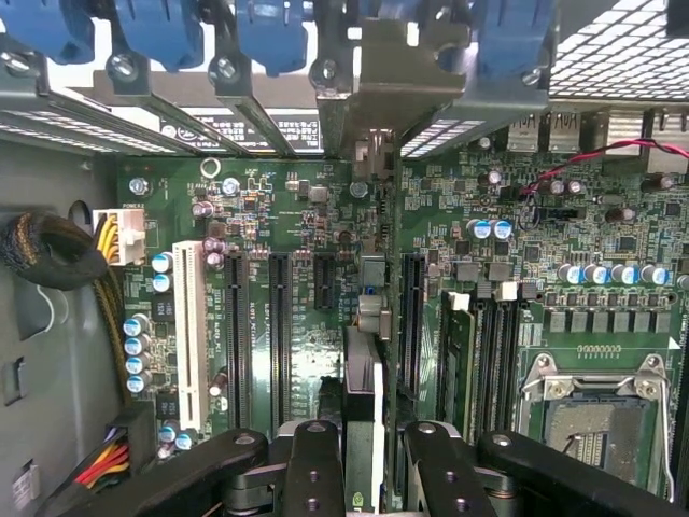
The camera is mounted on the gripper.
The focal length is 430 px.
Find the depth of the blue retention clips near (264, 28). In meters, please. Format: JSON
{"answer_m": 0.07}
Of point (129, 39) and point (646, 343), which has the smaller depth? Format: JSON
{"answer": "point (129, 39)"}
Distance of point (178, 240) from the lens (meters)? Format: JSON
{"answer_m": 0.20}
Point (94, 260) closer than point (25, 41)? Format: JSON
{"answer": false}
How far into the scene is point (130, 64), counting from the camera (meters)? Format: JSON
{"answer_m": 0.08}
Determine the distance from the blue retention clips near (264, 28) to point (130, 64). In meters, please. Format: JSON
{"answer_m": 0.03}
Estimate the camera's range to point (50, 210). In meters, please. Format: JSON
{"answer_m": 0.16}
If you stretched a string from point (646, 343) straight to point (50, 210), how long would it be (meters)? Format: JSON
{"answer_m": 0.27}
